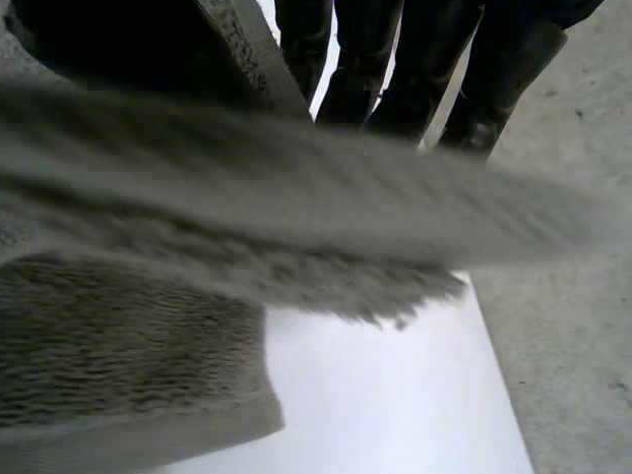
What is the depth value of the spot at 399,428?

0.310 m

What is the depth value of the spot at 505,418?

0.434 m

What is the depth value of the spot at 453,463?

0.343 m

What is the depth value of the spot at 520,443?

0.439 m

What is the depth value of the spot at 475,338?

0.445 m

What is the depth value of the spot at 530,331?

0.450 m

